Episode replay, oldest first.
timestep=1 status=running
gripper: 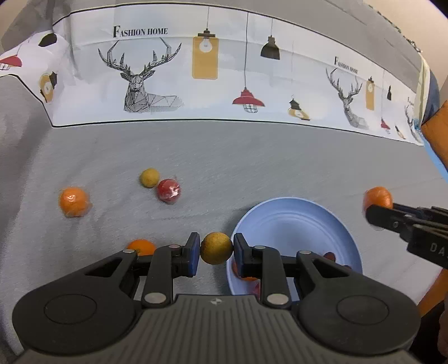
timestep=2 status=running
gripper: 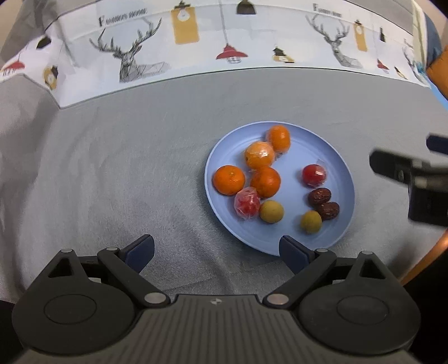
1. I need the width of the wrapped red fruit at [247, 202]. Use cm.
3.0 centimetres
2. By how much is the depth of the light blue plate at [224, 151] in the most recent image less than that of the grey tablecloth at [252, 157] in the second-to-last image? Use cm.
7.8 centimetres
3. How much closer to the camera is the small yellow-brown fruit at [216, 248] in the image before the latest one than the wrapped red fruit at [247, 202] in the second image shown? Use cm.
8.7 centimetres
